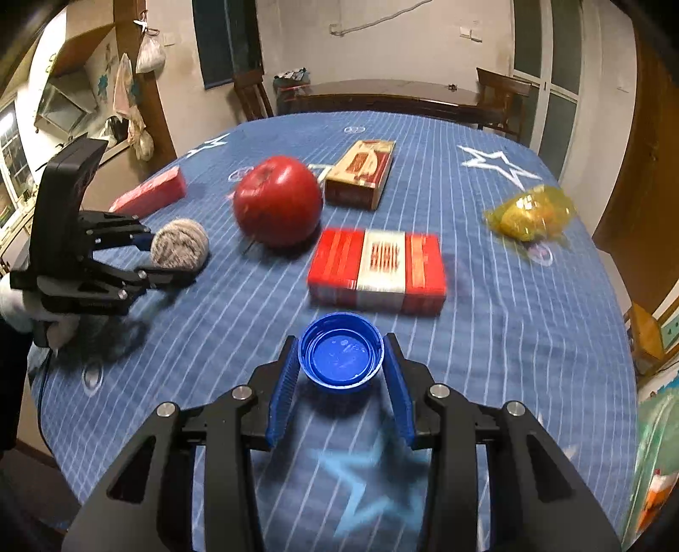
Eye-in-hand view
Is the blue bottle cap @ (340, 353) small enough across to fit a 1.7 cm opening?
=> No.
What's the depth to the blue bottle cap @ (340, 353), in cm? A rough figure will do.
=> 12 cm or so.
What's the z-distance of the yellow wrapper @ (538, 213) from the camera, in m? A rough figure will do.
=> 0.19 m, roughly.
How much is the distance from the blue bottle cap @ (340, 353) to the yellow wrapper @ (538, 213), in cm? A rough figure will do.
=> Looks like 22 cm.
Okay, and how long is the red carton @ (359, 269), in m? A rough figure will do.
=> It's about 0.09 m long.
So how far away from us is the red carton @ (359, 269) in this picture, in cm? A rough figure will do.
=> Roughly 17 cm from the viewpoint.
